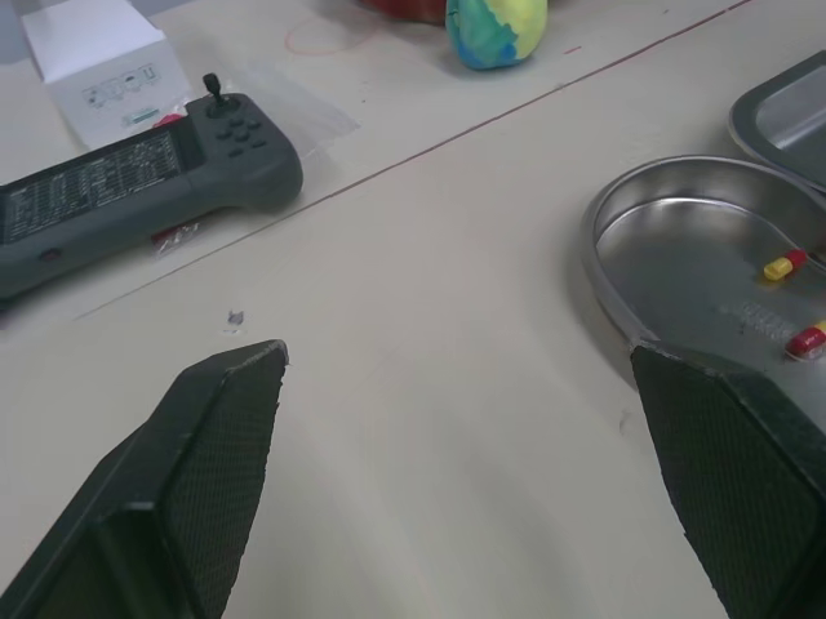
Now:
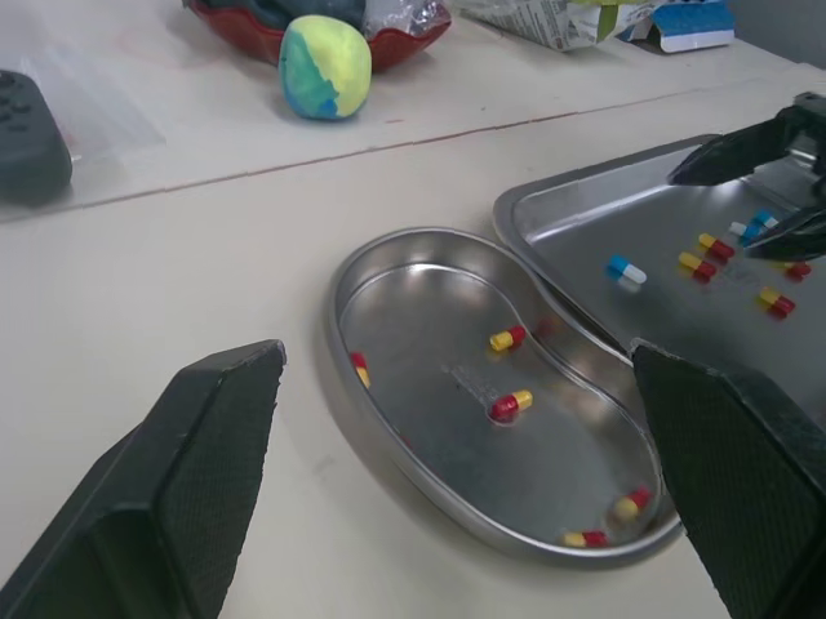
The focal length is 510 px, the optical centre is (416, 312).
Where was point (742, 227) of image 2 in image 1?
out of view
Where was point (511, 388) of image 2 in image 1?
[808, 319]
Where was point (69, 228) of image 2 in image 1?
[311, 227]
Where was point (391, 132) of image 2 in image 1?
[574, 63]
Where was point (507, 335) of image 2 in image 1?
[785, 262]
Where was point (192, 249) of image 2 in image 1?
[425, 226]
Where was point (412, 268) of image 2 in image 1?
[652, 206]
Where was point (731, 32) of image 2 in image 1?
out of view
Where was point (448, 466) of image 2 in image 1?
hidden
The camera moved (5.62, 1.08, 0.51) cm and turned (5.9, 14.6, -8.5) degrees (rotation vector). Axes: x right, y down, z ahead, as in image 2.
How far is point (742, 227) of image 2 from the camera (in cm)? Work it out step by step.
Same point in image 1: out of view, so can't triangulate
Depth ~ 35.7 cm
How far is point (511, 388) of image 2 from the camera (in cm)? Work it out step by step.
Same point in image 1: (808, 319)
Lens distortion: small
Without the rotation = (808, 319) rotated by (-5.9, -14.6, 8.5) degrees = (627, 409)
Parallax in x = 627 - 511 = 116 px
Pixels from centre = 627 - 416 = 211 px
Depth = (focal length * move right - pixels from centre * move ahead) / parallax = (510 * 5.62 - 211 * 0.51) / 116 = (2866.2 - 107.61) / 116 = 2758.59 / 116 = 23.8 cm
